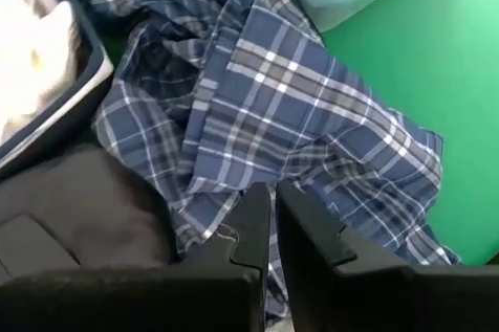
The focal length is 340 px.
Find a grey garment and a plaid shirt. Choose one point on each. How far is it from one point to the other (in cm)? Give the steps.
Grey garment: at (69, 217), depth ≈ 30.3 cm
Plaid shirt: at (237, 110), depth ≈ 26.1 cm
Offset across the image ≈ 17.7 cm
Depth offset = 30.3 − 26.1 = 4.2 cm
Distance = √(offset across the image² + depth offset²) = √(17.7² + 4.2²) = 18.2 cm
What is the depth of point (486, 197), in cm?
37.1
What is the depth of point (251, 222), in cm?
7.5
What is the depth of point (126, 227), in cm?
30.8
